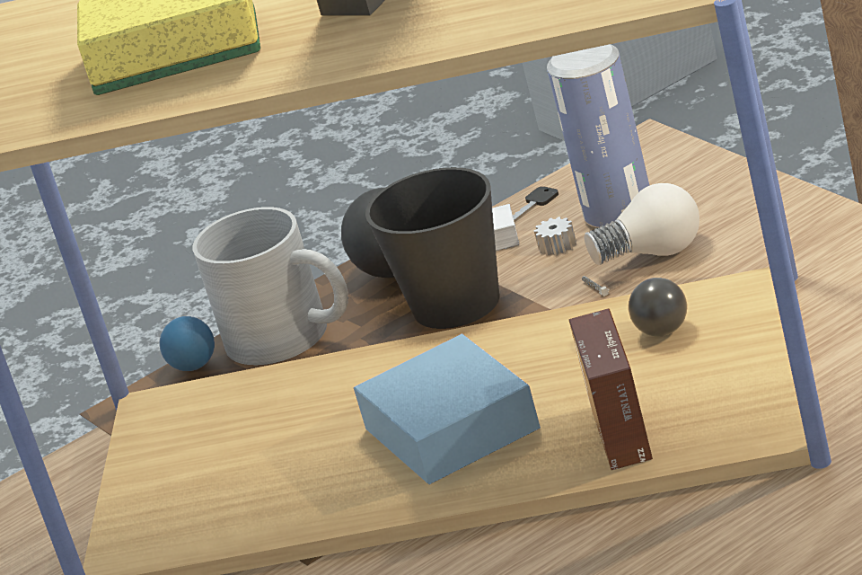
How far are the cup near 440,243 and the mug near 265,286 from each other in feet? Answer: 0.4 feet
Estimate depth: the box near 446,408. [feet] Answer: 6.0 feet
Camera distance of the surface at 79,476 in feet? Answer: 6.5 feet
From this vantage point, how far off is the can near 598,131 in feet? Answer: 6.7 feet
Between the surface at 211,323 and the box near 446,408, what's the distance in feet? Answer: 7.1 feet
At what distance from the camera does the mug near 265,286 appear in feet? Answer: 6.6 feet
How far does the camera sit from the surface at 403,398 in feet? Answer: 6.1 feet
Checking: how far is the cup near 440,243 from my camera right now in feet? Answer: 6.5 feet
